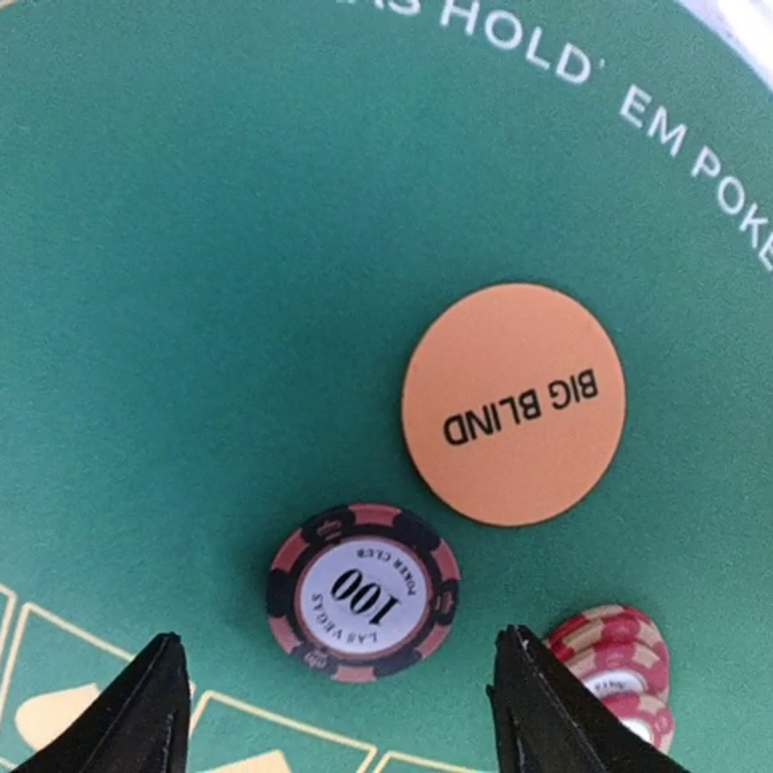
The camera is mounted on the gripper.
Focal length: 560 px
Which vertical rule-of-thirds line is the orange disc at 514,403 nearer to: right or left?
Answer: Right.
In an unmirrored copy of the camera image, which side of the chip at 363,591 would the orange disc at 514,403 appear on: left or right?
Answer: Right.
